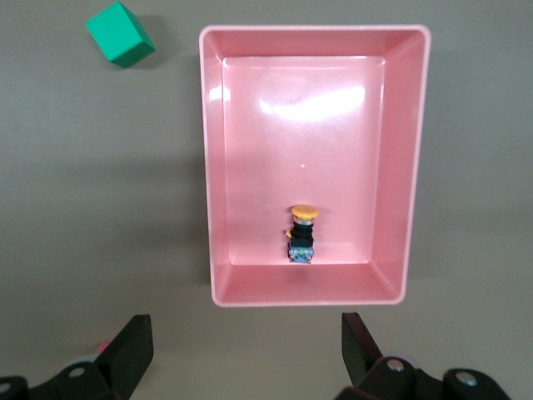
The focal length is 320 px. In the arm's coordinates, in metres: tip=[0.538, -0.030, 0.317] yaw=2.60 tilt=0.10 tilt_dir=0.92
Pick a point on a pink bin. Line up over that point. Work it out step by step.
Pink bin: at (313, 108)
Spot straight below the gripper: (261, 195)
Offset right in the image ≈ 0.074 m
Offset up in the image ≈ 0.122 m
Image right, in the arm's axes = (cos(yaw), sin(yaw)) = (cos(2.60), sin(2.60)) = (-0.857, 0.516)
Image up, in the arm's axes = (-sin(yaw), cos(yaw)) = (-0.516, -0.857)
Move = offset right * image right + offset up * image up = 0.074 * (-0.857, 0.516) + 0.122 * (-0.516, -0.857) = (-0.126, -0.066) m
Goal = tip + move = (0.538, -0.030) + (-0.126, -0.066) = (0.412, -0.096) m
Distance to move = sqrt((-0.126)^2 + (-0.066)^2) = 0.142 m
Lined up already (within 0.02 m)? 0.142 >= 0.02, so no
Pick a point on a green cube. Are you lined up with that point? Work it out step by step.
Green cube: at (115, 28)
Spot straight below the gripper: (261, 195)
Offset right in the image ≈ -0.165 m
Offset up in the image ≈ 0.211 m
Image right, in the arm's axes = (cos(yaw), sin(yaw)) = (cos(2.60), sin(2.60)) = (-0.857, 0.516)
Image up, in the arm's axes = (-sin(yaw), cos(yaw)) = (-0.516, -0.857)
Move = offset right * image right + offset up * image up = -0.165 * (-0.857, 0.516) + 0.211 * (-0.516, -0.857) = (0.033, -0.266) m
Goal = tip + move = (0.538, -0.030) + (0.033, -0.266) = (0.571, -0.296) m
Distance to move = sqrt(0.033^2 + (-0.266)^2) = 0.268 m
Lined up (within 0.02 m)? 0.268 >= 0.02, so no
